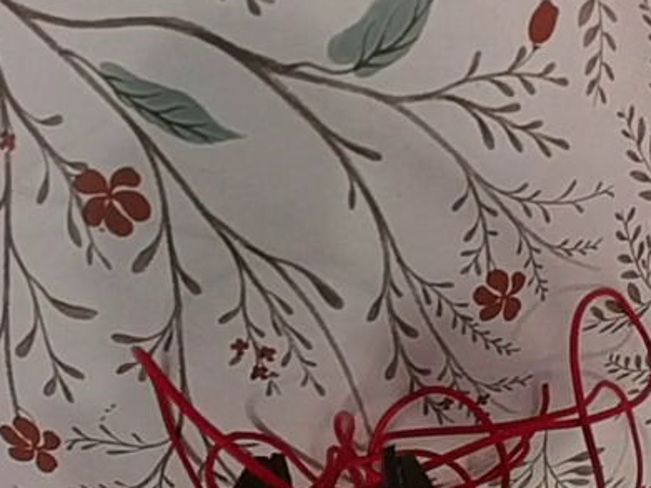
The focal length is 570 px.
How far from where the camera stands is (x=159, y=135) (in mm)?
105

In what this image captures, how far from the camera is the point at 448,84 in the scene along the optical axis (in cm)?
10.9

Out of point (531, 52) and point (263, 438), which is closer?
point (531, 52)

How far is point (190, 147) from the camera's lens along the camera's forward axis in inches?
4.22

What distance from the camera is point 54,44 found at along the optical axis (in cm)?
9.5

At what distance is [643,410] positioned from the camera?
16.0 cm

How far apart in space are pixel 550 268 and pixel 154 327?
0.307ft

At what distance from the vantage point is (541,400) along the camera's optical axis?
14.8 cm

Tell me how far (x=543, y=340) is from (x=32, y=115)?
0.131m

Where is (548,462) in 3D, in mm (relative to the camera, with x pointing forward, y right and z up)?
(160, 69, -69)

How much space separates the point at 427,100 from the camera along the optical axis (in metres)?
0.110

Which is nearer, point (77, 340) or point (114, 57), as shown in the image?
point (114, 57)

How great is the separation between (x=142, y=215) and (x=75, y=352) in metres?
0.039

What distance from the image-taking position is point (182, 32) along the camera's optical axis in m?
0.098

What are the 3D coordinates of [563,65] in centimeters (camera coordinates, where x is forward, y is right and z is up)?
(11.1, 5.2, 3.7)

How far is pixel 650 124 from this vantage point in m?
0.119

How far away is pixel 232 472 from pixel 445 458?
59 millimetres

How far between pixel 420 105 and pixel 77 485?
0.437 feet

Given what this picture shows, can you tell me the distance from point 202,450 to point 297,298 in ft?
0.167

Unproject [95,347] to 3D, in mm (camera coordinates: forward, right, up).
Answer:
(122, -52, -24)
